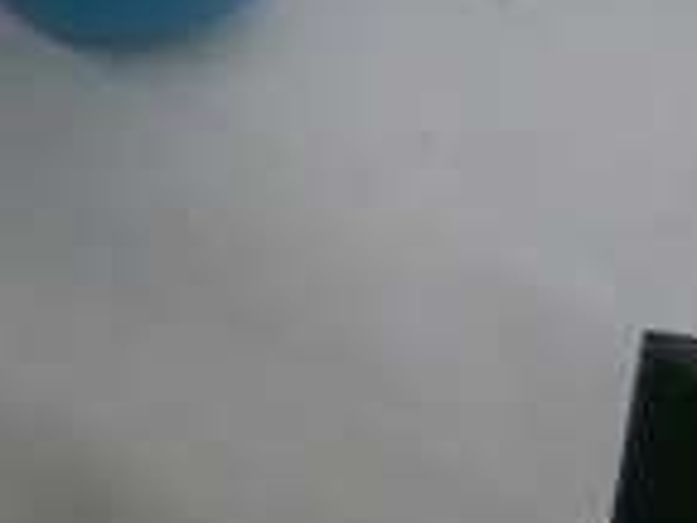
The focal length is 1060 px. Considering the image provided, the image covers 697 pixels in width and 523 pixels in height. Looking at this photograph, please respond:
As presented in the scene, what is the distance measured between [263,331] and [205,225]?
0.016m

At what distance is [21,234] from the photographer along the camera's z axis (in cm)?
13.5

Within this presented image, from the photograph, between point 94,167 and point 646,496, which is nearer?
point 646,496

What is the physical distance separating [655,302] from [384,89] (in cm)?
4.5

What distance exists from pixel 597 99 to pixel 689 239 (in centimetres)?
2.2

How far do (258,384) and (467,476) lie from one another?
0.093ft

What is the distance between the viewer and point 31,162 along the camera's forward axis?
137 millimetres

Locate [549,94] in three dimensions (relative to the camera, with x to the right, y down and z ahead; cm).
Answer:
(2.6, -2.2, 15.3)

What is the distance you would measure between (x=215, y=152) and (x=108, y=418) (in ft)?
0.127

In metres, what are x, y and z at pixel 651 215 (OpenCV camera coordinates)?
(0.038, -0.006, 0.151)

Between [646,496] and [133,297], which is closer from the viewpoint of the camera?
[646,496]

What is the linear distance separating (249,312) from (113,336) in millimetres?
18

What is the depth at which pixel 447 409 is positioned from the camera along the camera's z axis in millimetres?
140

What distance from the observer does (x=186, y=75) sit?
0.145 m

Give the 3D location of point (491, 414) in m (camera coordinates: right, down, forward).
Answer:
(0.017, 0.019, 0.140)

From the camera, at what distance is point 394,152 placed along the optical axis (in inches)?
5.80

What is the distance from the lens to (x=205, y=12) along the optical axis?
0.451 ft

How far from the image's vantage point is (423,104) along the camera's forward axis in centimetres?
15.0

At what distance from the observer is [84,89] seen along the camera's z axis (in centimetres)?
14.1

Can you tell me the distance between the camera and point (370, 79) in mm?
149
